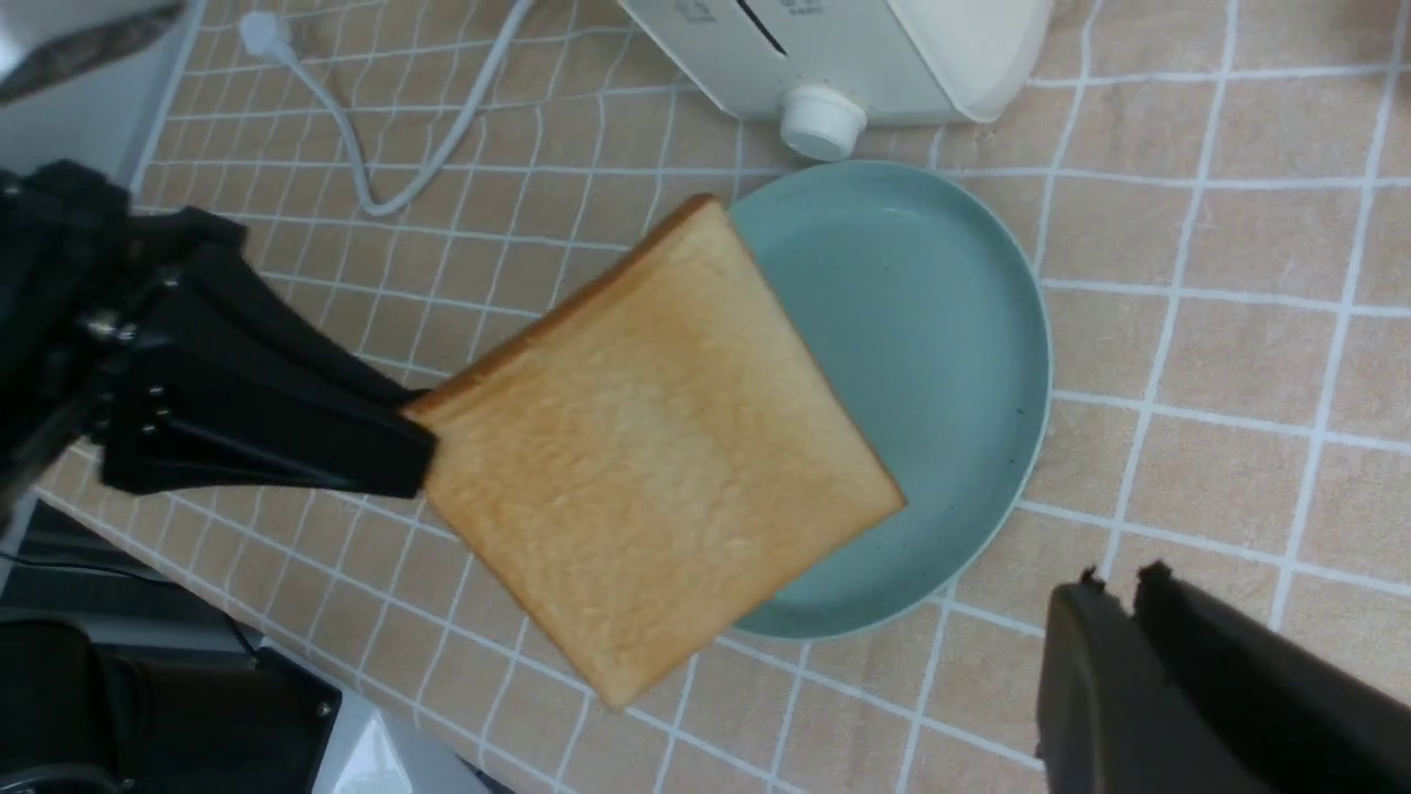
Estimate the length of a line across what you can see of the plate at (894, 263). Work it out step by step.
Actual size ~ 17.0 cm
Edge pixels: (890, 163), (895, 615)
Size in the image = sqrt((895 - 890)**2 + (615 - 163)**2) = 452 px
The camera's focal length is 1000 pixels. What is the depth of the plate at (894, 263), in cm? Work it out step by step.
Depth = focal length * actual size / size in the image = 1000 * 17.0 / 452 = 37.6 cm
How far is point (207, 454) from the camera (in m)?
0.260
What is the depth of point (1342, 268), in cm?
30.2
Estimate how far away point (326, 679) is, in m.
0.537
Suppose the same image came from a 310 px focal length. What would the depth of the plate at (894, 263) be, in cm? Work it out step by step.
Depth = focal length * actual size / size in the image = 310 * 17.0 / 452 = 11.7 cm
